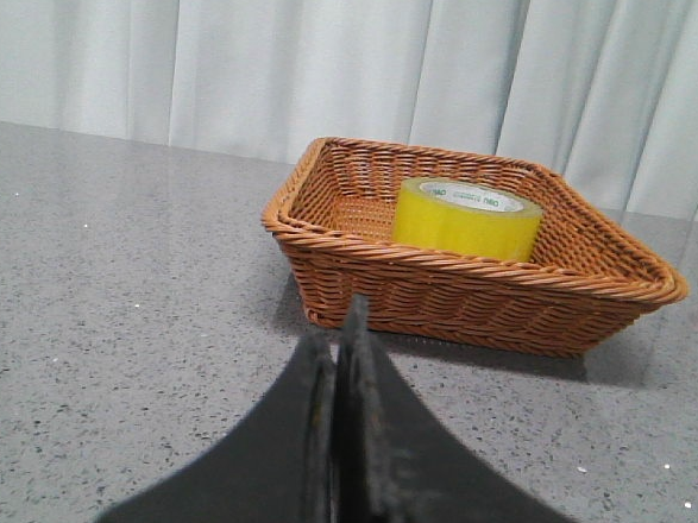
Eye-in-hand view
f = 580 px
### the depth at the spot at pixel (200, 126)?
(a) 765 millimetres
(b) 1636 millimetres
a

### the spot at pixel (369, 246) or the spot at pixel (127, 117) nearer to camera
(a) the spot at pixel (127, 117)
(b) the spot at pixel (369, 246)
b

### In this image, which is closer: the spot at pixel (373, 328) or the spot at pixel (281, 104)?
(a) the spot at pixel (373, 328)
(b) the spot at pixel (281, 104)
a

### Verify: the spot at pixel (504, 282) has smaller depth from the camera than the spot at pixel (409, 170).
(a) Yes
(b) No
a

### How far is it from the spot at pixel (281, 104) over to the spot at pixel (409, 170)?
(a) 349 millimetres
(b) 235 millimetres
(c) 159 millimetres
b

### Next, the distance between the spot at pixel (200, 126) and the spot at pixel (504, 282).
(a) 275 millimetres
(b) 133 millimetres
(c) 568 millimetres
c

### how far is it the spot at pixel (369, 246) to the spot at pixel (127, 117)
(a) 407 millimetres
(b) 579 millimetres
b

